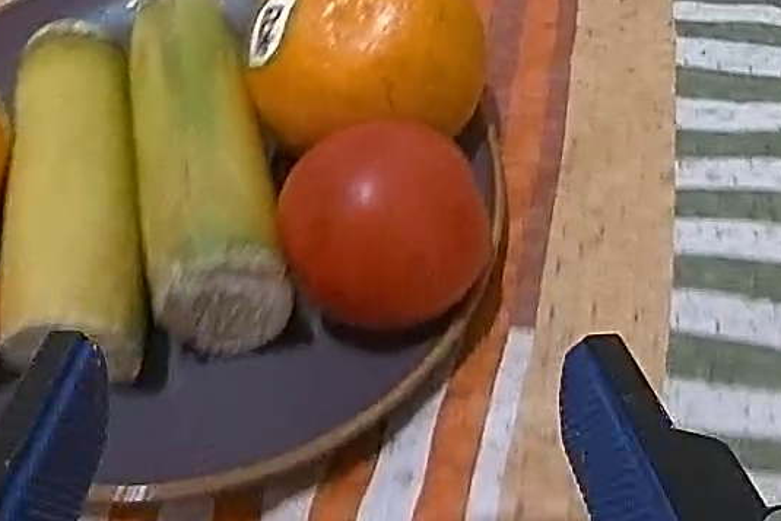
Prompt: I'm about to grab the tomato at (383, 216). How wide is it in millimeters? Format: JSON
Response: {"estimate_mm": 45}

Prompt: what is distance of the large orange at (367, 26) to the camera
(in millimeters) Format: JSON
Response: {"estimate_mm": 225}

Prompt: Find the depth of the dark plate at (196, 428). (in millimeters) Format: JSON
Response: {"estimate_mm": 198}

